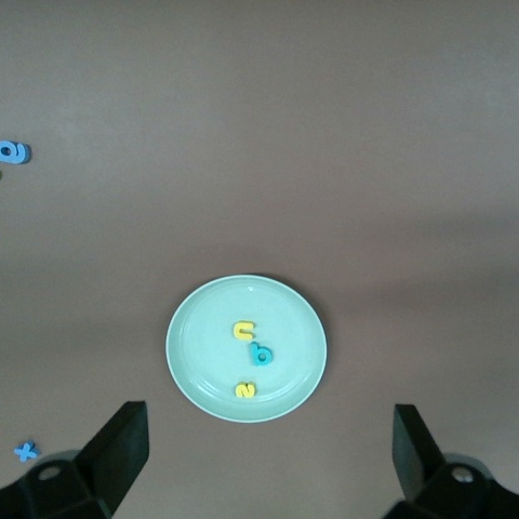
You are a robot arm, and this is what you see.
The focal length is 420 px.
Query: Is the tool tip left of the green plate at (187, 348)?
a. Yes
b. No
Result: b
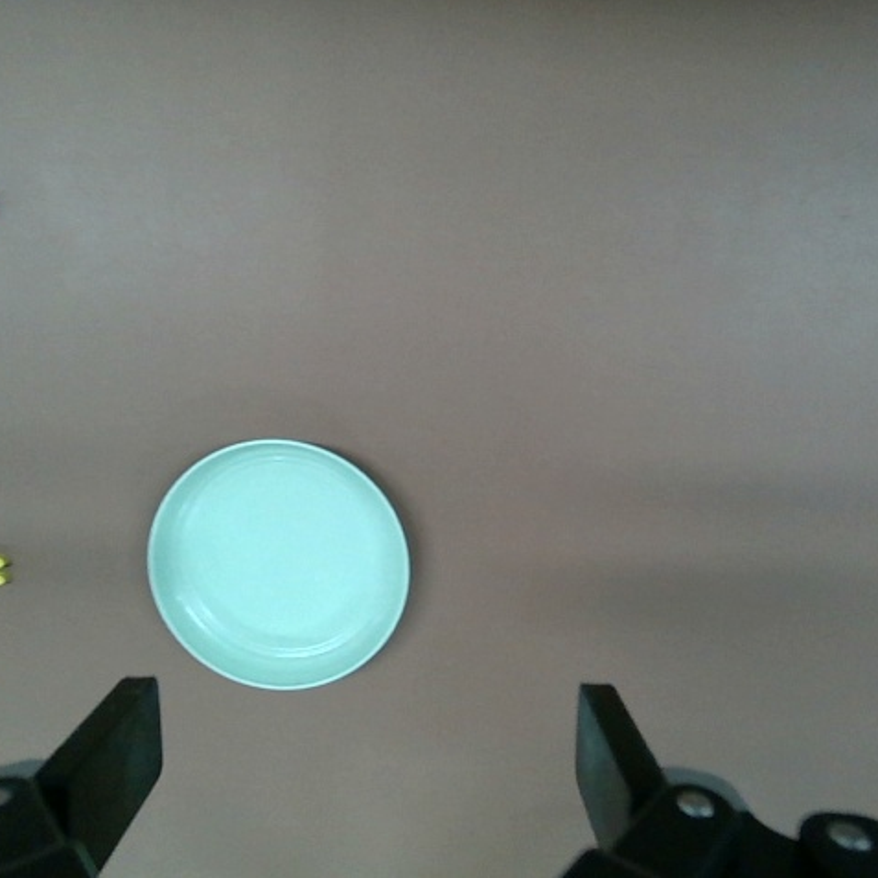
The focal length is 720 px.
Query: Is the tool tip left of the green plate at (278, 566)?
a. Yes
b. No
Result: b
